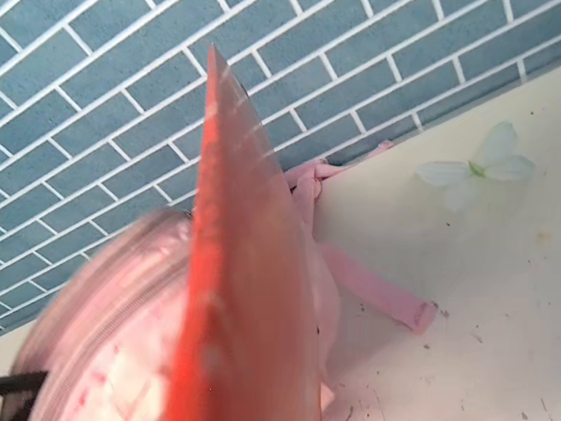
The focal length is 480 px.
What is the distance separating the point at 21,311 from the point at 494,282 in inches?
31.57

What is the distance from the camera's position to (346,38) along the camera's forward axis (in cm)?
53.8

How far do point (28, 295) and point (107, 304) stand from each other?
2.091 ft

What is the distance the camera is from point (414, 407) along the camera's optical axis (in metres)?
0.38

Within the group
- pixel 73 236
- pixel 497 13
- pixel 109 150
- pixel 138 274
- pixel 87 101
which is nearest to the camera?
pixel 138 274

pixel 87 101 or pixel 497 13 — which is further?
pixel 87 101

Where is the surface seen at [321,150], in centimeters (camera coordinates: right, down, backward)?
(5.5, -7.0, -63.6)

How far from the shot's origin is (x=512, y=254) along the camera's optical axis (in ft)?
1.37

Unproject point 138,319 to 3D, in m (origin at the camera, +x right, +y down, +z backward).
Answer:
(-0.083, 0.061, -0.282)

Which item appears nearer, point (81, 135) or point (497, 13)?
point (497, 13)

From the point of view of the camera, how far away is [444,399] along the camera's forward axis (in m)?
0.37

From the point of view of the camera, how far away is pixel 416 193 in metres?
0.52

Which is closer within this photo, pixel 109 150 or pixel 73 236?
pixel 109 150

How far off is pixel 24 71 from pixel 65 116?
62 millimetres

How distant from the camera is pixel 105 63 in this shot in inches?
21.87

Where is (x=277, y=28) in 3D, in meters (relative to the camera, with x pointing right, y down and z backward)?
(-0.002, -0.180, -0.530)

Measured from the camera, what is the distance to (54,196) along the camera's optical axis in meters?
0.69

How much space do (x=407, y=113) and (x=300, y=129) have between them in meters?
0.13

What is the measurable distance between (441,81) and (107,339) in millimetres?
461

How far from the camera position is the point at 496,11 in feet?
1.70

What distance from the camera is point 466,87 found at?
1.889 feet

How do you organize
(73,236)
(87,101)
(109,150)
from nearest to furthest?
(87,101) < (109,150) < (73,236)

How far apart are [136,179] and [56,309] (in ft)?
1.19
